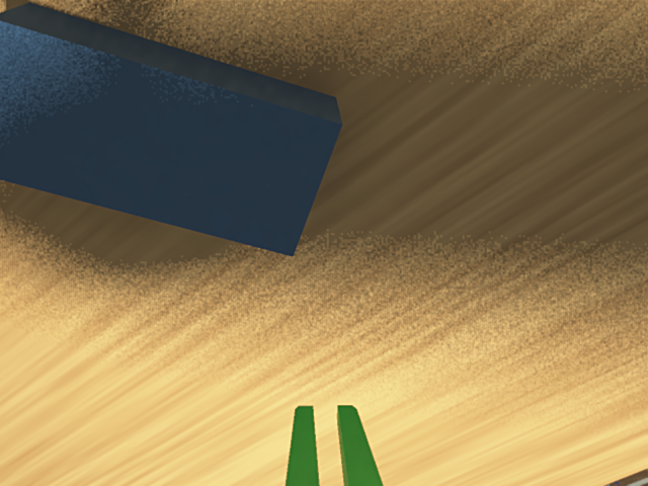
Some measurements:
**Could you estimate how far the block at (153,129) is from the camera (centimetres)?**
14.4

**camera to the surface at (481,125) distance pls
(Unit: centimetres)**
17.5

**Tell me: the surface at (580,114) or the surface at (222,424), which is nearer the camera?**
surface at (580,114)

**Tell me how far into the scene the surface at (108,441) sits, measured from the camera. (Unit: centimetres)**
24.5

**Give the depth of the surface at (566,211) relative to the camera. (Unit: centimetres)**
19.3

